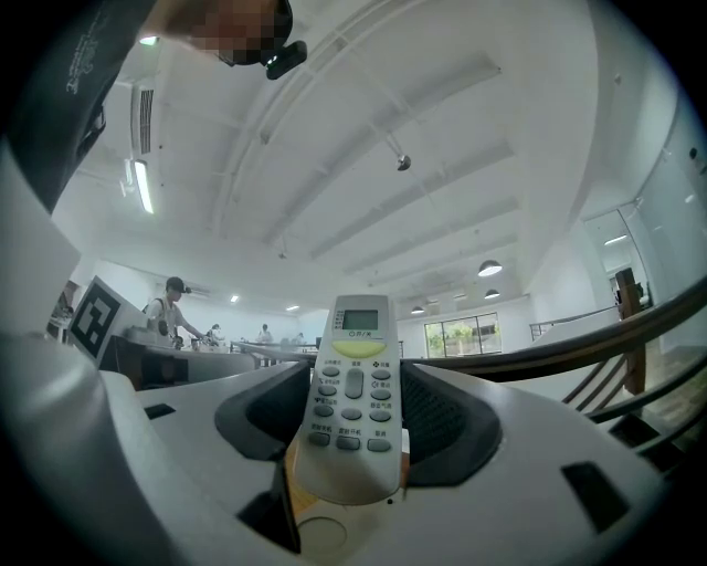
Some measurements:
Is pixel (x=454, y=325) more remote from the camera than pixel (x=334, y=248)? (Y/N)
Y
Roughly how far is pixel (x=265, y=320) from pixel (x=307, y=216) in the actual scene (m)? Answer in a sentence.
The actual distance between pixel (x=265, y=320) and pixel (x=307, y=216) is close to 4.3 metres.
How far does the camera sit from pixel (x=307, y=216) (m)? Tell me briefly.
The scene depth at pixel (x=307, y=216) is 3.7 metres.
